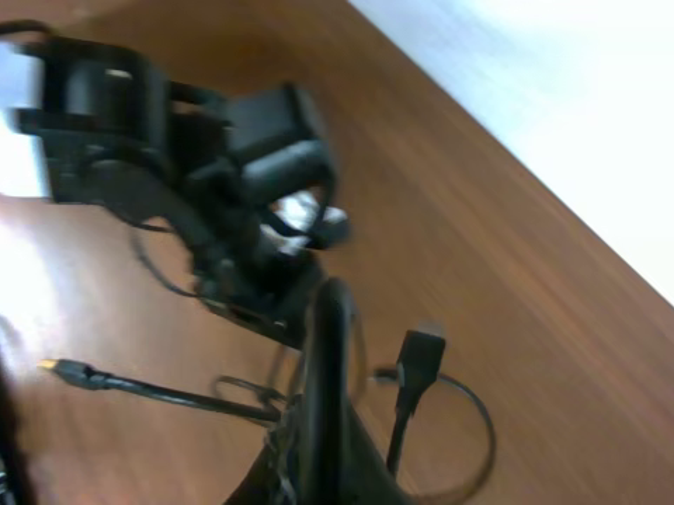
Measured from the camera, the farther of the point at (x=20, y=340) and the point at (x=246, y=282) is the point at (x=20, y=340).
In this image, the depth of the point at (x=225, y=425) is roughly 20.0 inches.
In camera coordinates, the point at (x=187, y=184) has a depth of 9.8 inches.
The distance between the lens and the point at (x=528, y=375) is 21.0 inches.
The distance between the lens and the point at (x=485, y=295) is 22.8 inches.
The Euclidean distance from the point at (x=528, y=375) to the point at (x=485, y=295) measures 4.2 inches.
